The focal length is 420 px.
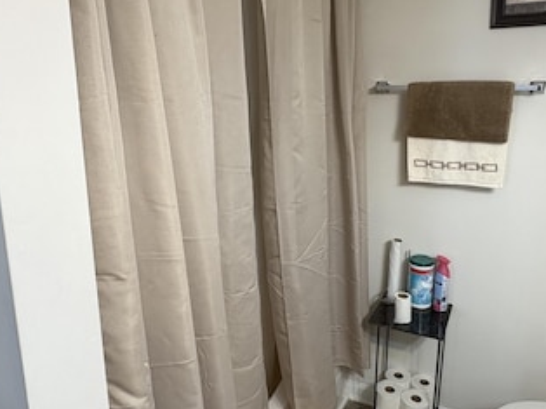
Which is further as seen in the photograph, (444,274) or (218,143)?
(444,274)

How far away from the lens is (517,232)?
1.59 metres

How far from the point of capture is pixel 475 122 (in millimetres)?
1479

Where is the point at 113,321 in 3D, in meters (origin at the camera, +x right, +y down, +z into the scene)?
(-0.27, 0.19, 0.76)

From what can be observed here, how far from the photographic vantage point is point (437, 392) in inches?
69.2

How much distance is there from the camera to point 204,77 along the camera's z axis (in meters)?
0.96

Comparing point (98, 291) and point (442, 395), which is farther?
point (442, 395)

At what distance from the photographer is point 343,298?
183cm

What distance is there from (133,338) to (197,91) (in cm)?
50

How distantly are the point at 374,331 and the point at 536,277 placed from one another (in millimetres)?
746

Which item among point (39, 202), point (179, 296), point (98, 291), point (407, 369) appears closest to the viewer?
point (39, 202)

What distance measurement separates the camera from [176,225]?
87cm

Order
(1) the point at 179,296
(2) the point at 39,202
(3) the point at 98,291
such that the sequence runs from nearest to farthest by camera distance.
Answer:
(2) the point at 39,202 < (3) the point at 98,291 < (1) the point at 179,296

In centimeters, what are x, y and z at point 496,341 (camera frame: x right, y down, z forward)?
(94, 57, 173)

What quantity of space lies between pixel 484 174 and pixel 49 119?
1460mm

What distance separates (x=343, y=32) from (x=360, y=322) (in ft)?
4.00

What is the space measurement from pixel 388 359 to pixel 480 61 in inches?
54.5

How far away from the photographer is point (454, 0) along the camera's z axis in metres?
1.49

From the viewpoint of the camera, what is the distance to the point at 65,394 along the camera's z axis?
644 millimetres

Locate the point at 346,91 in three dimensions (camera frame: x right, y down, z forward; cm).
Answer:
(29, -44, 159)

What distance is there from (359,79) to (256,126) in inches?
20.0

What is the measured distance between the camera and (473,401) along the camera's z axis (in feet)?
6.05
